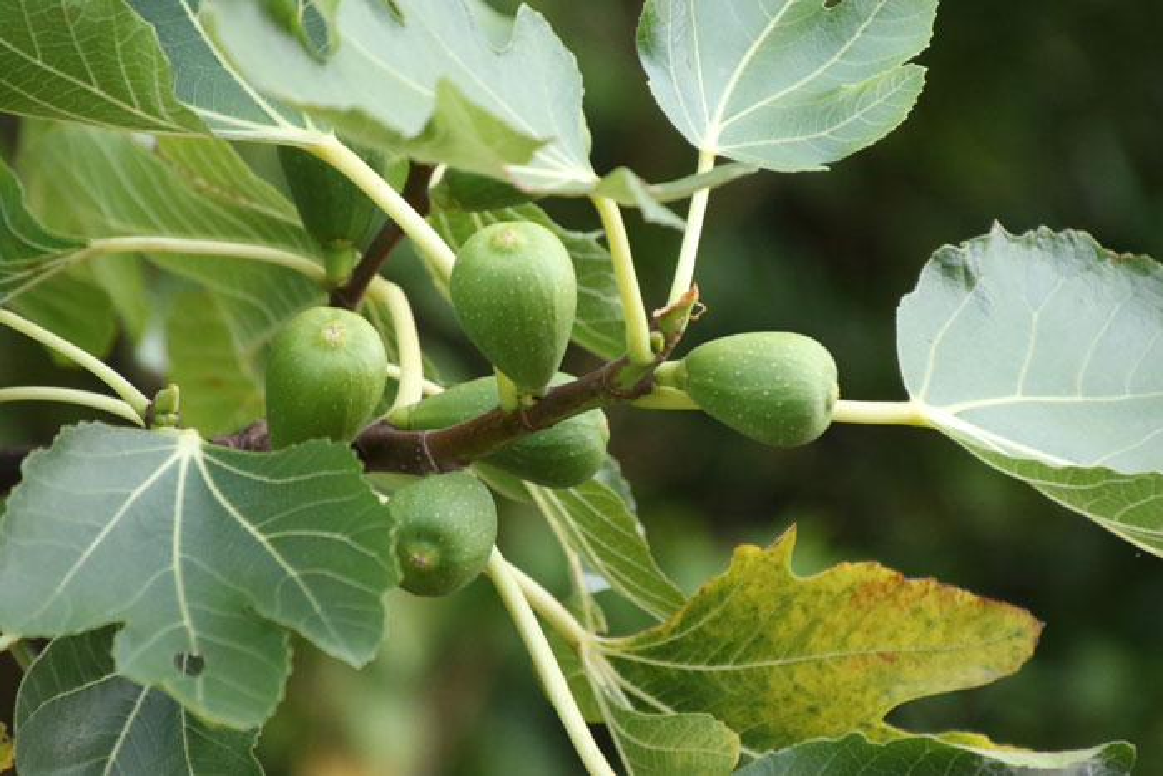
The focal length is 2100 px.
Compare the depth of point x=63, y=567 and the brown stem @ x=384, y=241; which is closer to the camera? Reply in plain English. The nearer one is point x=63, y=567.
The unripe fig @ x=532, y=451 is how far from the camera? Reply in plain English. Close to 0.517m.
depth from camera for point x=97, y=665
Reply in plain English. Close to 0.511m.
Need to know if point x=715, y=115 is further from the camera than point x=108, y=180. Answer yes or no. no
Tell me how far it is between the brown stem @ x=384, y=241 and the unripe fig @ x=532, y=451. Reply in plain English. Approximately 0.084m.
Point x=715, y=115 and point x=108, y=180: distance? Reply in plain English. ~0.265m
Not the pixel distance, the real one: how far is point x=97, y=665 from point x=63, y=567? Reply in plain English. Somewhere around 0.062m.
